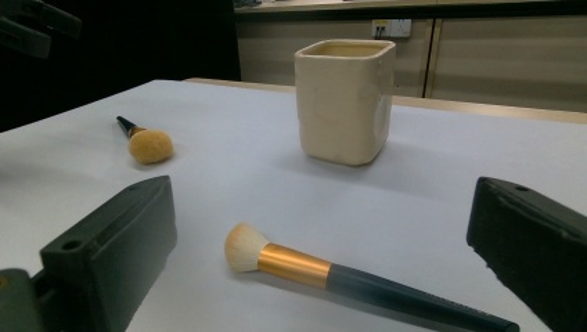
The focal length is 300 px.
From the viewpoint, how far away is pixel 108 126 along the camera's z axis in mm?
462

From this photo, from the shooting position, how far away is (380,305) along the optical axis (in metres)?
0.171

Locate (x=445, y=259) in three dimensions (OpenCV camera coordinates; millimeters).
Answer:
(102, 63, 200)

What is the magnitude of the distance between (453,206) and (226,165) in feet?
0.735

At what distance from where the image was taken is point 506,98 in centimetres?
131.3

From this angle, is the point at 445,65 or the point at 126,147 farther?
the point at 445,65

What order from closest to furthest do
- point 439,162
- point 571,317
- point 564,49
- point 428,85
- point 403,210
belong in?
point 571,317 → point 403,210 → point 439,162 → point 564,49 → point 428,85

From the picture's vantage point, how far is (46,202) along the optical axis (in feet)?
0.970

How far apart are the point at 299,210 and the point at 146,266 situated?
0.187m

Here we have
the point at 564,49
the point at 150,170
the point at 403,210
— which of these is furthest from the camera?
the point at 564,49

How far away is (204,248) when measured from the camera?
22.7 centimetres

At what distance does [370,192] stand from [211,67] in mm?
1318

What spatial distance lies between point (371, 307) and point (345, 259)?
3.8 cm

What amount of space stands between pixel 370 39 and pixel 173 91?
111.4cm

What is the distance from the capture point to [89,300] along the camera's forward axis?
0.184 ft

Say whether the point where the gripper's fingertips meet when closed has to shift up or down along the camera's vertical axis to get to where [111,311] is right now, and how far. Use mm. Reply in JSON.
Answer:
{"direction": "down", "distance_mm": 23}

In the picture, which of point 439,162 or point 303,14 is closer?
point 439,162

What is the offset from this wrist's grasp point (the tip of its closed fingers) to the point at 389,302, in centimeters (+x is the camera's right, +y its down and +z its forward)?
(4.6, 7.1, 5.7)

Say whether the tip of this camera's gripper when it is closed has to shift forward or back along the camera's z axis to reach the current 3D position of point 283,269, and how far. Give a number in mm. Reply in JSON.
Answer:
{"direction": "forward", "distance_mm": 78}

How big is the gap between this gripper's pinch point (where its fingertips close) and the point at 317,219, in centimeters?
13.7

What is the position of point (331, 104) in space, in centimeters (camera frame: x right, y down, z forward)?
(3.5, -5.6, 27.5)

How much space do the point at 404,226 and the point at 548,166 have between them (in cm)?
16.7

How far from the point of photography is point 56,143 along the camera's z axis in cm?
42.2

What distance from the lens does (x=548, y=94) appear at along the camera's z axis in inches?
48.30

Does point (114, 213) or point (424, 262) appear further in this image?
point (424, 262)

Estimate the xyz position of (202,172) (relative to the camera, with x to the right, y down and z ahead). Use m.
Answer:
(-0.096, 0.007, 0.321)

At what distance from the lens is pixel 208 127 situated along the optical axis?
42.3cm
